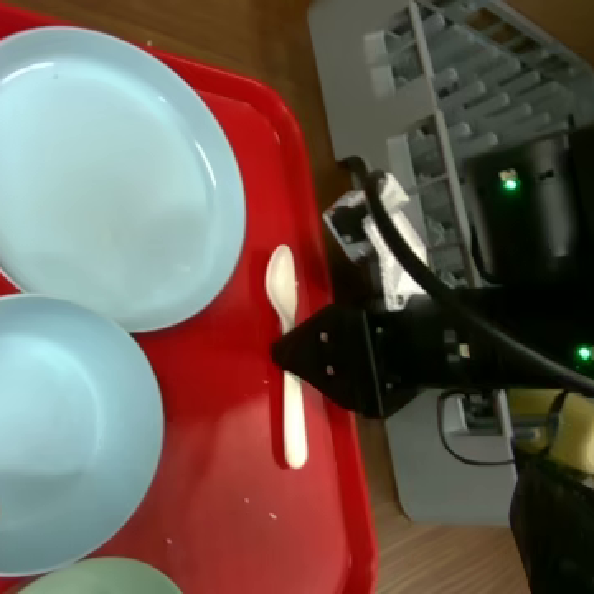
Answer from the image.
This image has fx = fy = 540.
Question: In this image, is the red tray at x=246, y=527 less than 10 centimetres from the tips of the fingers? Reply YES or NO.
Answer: NO

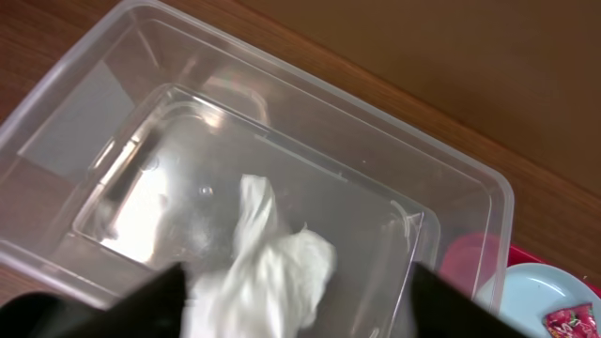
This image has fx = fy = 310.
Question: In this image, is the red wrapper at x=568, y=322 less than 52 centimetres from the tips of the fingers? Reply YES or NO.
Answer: YES

